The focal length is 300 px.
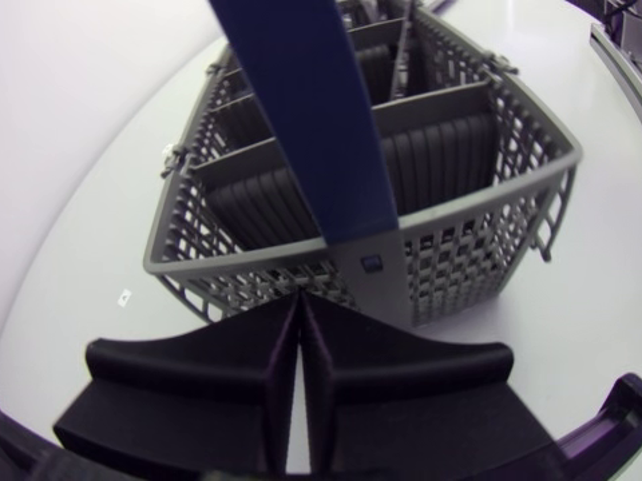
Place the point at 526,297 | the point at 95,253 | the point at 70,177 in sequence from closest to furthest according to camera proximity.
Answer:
the point at 526,297 < the point at 95,253 < the point at 70,177

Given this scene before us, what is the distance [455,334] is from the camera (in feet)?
0.52

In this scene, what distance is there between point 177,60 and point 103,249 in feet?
1.92

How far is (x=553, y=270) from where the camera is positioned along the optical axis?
15.5cm

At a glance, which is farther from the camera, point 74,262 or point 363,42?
point 74,262

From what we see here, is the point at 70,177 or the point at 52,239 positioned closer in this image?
the point at 52,239

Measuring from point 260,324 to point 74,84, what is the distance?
680 millimetres

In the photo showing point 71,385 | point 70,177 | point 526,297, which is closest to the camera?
point 526,297

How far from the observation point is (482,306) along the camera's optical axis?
16.3cm

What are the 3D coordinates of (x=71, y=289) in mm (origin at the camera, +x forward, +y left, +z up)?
(294, 322, -72)

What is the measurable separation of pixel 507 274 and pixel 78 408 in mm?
171

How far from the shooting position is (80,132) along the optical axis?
454mm

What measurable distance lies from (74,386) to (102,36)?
67.8 centimetres

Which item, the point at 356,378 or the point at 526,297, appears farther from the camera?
the point at 526,297

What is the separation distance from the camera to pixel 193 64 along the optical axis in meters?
0.60

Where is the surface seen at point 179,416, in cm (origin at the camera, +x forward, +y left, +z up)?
(3.6, 2.0, -2.6)

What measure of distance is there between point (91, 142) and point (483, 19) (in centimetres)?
78.9

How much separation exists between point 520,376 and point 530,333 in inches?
1.03

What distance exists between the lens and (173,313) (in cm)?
22.8

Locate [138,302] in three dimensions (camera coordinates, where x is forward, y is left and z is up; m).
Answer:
(0.246, 0.171, -0.062)

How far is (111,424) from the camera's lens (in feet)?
0.10

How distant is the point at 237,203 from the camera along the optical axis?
0.467 ft

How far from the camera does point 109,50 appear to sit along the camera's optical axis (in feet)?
1.47
